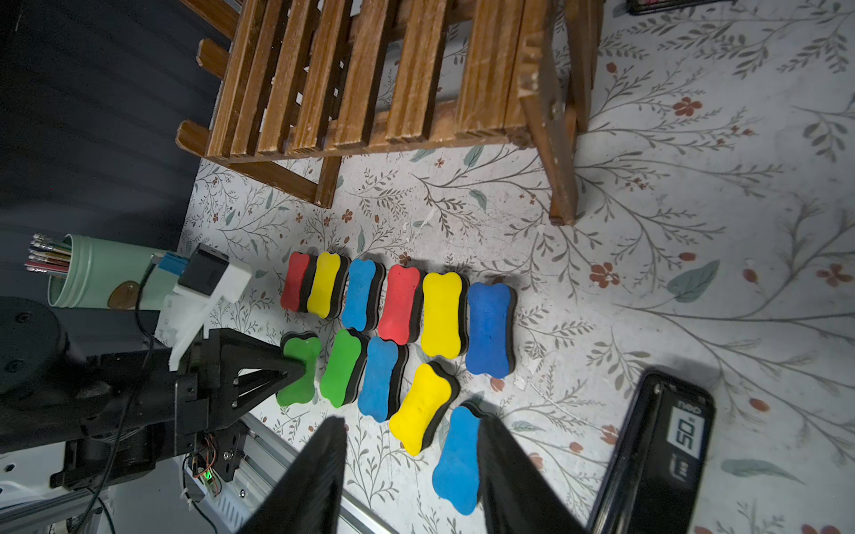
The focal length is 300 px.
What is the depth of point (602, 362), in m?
0.220
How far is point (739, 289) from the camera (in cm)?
19.0
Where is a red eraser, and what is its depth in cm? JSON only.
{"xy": [402, 305], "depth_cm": 29.4}
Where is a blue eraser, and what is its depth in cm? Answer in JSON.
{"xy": [491, 301], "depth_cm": 24.9}
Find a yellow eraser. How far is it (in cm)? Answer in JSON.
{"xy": [434, 390], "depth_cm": 26.2}
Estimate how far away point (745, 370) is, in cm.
18.3
